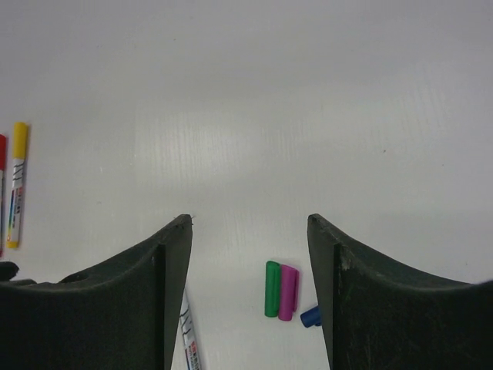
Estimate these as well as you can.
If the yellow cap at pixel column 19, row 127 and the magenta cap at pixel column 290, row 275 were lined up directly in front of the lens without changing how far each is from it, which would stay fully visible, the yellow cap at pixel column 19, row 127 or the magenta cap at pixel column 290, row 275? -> The magenta cap
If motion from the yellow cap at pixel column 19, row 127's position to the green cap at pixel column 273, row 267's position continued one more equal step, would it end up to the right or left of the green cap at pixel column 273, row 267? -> Right
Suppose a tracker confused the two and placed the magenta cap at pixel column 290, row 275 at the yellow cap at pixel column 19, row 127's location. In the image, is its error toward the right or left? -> Left
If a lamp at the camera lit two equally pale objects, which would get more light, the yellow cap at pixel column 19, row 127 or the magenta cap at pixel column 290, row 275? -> The magenta cap
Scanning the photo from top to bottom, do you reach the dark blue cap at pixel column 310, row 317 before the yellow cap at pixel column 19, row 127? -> No
